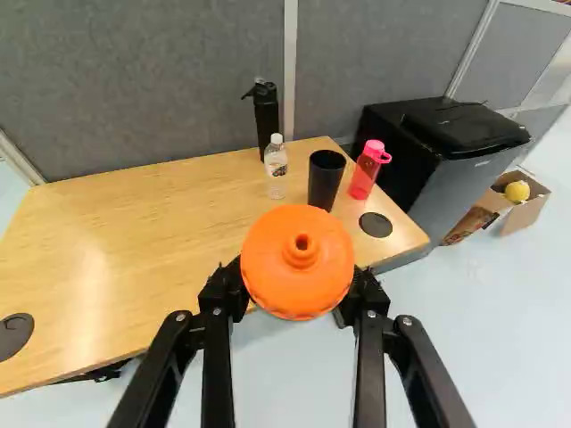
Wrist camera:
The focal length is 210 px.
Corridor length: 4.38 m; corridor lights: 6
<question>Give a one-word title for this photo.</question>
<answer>Grasping</answer>
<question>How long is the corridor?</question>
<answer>4.38 m</answer>
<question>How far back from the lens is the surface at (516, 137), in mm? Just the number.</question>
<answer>682</answer>
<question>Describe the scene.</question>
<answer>A gripper with black fingers holds a round orange object in front of a wooden desk. A black bottle, a clear bottle, a black cup and a pink bottle stand on the desk near grey partition panels. To the right are a black and grey bin and an open cardboard box with something yellow in it, on a pale floor.</answer>
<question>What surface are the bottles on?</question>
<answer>A light wooden desk</answer>
